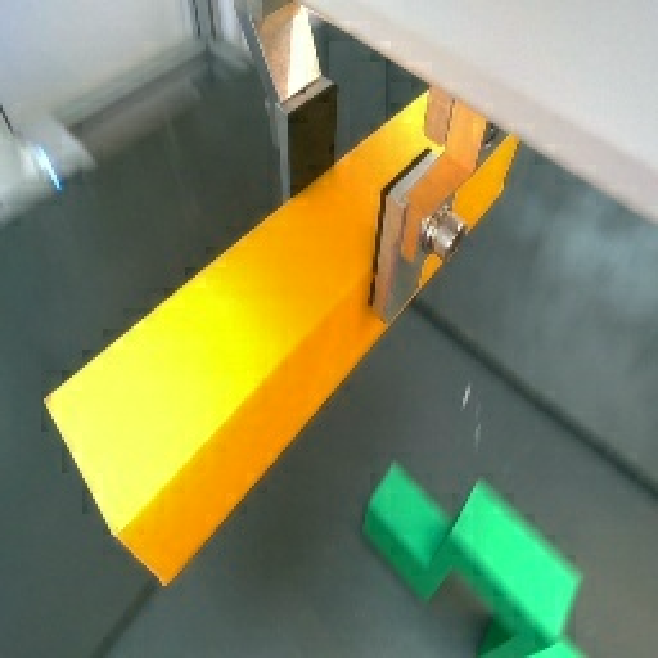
Between the surface at column 309, row 615 and the surface at column 68, row 83, which is further from where the shot was taken?

surface at column 68, row 83

From this vantage point, how far off is the surface at column 595, row 248 in centimetres? Number only.

41.6

Distance to the surface at column 214, row 194 exceeds distance to the surface at column 96, row 618 by how much in centimetres? Number only.

23.8

How far does the surface at column 389, row 589 lie from the point of view of this shot in centimetres? Number only.

30.2

Measure the surface at column 214, row 194 to the surface at column 595, row 248, straight line. In centimetres, please. Number only.

44.2

Given 90 centimetres, is the surface at column 124, row 124 nearer the camera than that?

Yes.

